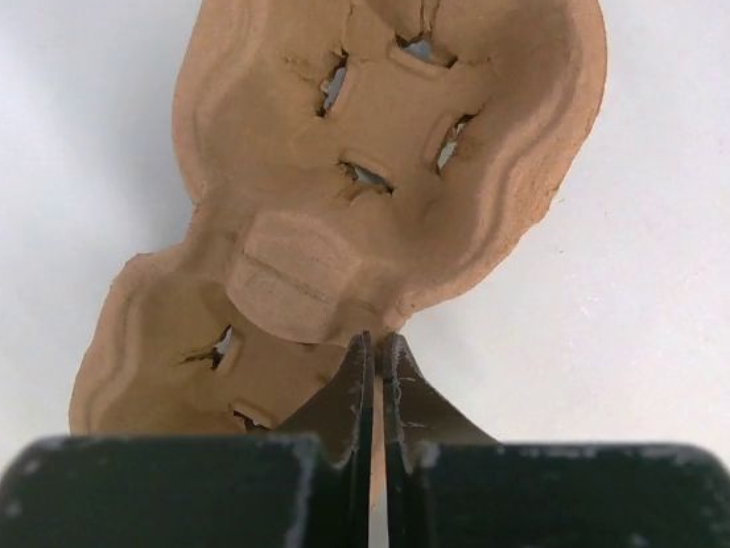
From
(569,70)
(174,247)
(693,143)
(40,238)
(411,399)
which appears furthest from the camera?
(40,238)

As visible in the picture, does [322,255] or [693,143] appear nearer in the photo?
[322,255]

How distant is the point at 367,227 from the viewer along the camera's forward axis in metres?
0.144

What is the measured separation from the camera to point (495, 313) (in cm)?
19.8

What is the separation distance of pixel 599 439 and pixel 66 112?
0.248m

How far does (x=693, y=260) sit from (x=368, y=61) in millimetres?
135

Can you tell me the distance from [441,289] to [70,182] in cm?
16.4

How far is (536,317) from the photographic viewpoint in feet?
0.642

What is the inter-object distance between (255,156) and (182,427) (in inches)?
3.40

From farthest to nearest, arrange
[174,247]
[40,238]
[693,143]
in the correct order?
[40,238], [693,143], [174,247]

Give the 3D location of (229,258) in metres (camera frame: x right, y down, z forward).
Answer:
(-0.038, -0.004, 0.147)

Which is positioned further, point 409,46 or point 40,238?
point 40,238

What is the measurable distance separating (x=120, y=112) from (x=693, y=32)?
0.207 meters

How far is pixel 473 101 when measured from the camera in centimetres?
15.1

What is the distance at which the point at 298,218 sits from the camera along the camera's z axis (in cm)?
13.6

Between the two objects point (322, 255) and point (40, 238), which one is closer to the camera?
point (322, 255)

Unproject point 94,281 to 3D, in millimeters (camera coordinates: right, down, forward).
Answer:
(-113, 3, 220)

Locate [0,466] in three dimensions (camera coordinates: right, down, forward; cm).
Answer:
(-17.4, 9.2, 24.9)

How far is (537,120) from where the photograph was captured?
123mm

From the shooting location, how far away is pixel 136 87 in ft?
0.654

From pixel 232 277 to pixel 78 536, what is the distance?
0.372 ft

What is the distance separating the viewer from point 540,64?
12.7 cm

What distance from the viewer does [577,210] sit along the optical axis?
18.5cm
